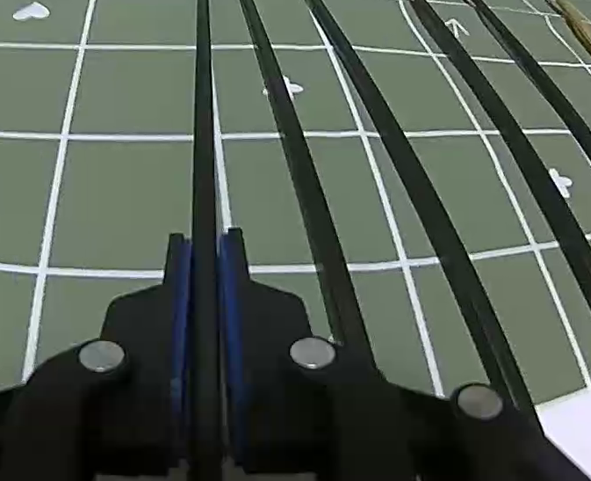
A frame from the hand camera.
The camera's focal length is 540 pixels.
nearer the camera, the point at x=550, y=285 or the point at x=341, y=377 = The point at x=341, y=377
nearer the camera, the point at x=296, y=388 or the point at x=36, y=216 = The point at x=296, y=388
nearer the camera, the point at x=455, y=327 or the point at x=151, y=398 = The point at x=151, y=398
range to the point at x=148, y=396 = 3.0 inches
